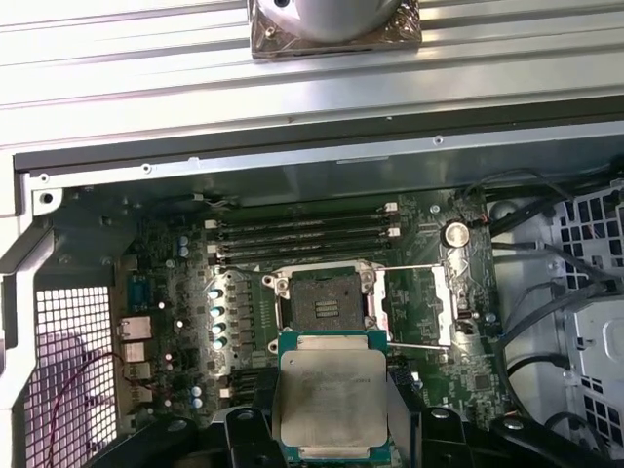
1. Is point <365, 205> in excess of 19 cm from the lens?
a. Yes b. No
a
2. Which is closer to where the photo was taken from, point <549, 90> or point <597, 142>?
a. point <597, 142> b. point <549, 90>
a
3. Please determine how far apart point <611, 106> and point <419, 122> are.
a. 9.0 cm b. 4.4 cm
a
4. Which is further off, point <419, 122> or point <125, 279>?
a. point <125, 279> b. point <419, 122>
a
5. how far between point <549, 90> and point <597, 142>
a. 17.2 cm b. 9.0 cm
a
